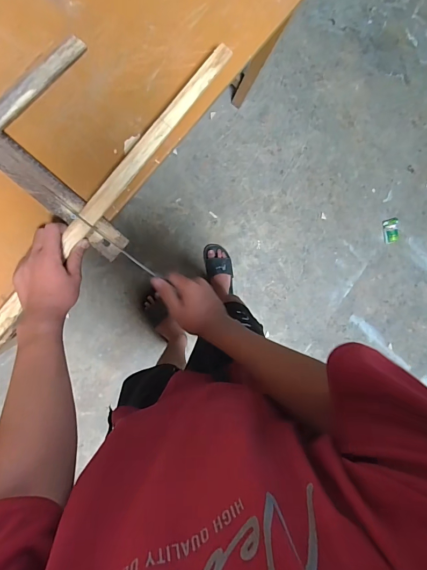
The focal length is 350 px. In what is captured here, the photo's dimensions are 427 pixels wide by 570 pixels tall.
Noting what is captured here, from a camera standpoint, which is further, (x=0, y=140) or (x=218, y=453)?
(x=0, y=140)

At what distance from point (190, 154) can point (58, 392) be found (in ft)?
3.77

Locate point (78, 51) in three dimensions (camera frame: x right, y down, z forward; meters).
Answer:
(-0.220, -0.380, 0.555)

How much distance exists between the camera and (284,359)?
51.1 centimetres

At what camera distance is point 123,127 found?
579mm

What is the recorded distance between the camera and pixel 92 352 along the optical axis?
1.37 m

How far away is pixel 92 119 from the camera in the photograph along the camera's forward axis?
0.57 metres

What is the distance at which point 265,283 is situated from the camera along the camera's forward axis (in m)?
1.48

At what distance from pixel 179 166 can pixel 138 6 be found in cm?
77.9

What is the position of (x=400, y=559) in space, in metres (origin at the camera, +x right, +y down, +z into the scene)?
(0.096, 0.140, 0.180)

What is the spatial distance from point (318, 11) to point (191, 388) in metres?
1.64

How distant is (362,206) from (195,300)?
49.13 inches

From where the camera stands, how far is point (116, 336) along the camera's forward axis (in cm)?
138.3

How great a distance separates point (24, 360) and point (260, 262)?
44.72 inches

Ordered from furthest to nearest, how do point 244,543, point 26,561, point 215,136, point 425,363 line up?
point 425,363 > point 215,136 > point 26,561 > point 244,543

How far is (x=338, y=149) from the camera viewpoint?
4.882 feet

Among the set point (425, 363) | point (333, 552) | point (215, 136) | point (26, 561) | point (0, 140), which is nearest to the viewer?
point (333, 552)

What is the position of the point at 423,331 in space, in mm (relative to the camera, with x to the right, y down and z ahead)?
(973, 215, 1610)

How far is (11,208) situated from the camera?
21.89 inches

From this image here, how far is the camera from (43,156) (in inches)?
21.78

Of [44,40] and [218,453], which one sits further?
[44,40]

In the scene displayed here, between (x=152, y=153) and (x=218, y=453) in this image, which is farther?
(x=152, y=153)

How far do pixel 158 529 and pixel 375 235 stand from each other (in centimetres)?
154.2
